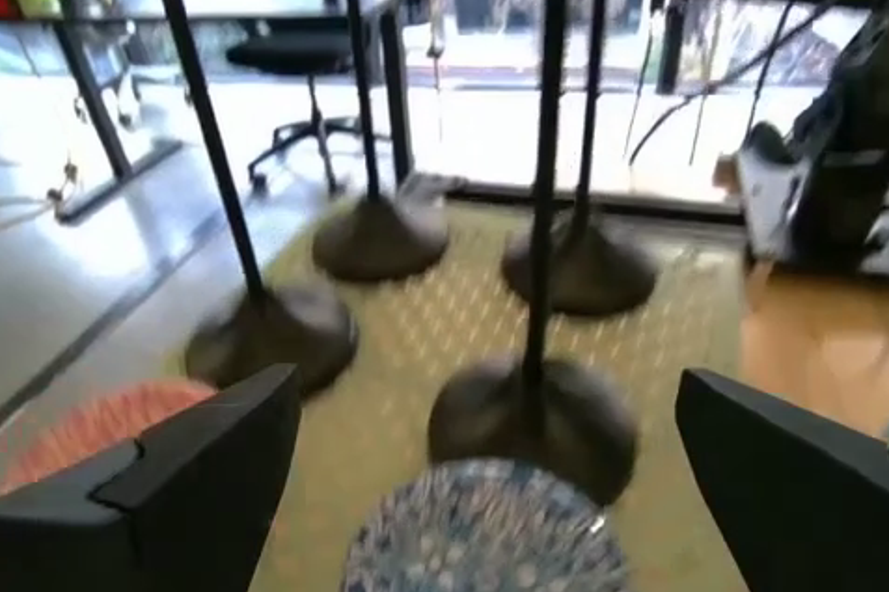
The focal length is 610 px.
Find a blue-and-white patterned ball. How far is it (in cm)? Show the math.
Location: (485, 542)
Opposite edges: (356, 538), (614, 538)
Span in the image = 614 − 356 = 258 px
Physical span ≈ 5.6 cm
Distance from the camera = focal length × physical span / span in the image = 610 × 5.6 / 258 = 13.2 cm
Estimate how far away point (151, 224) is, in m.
2.308
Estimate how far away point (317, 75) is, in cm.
215.6
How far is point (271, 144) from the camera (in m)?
2.730
